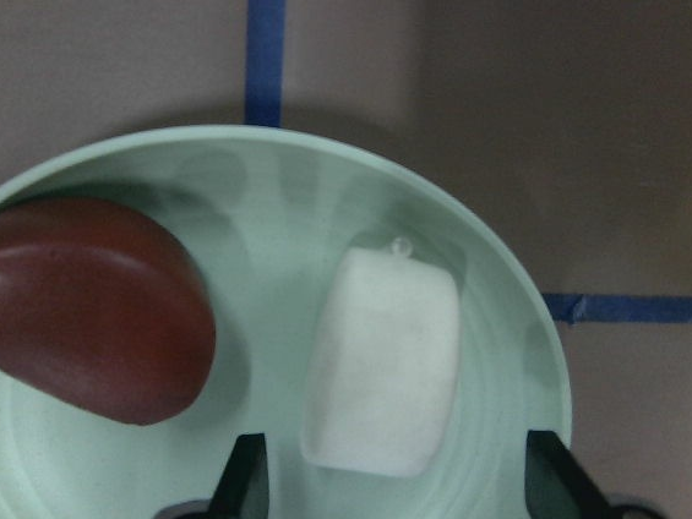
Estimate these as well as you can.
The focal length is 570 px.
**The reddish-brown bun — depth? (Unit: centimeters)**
Maybe 12.8 centimeters.

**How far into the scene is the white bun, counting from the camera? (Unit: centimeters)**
Close to 15.3 centimeters.

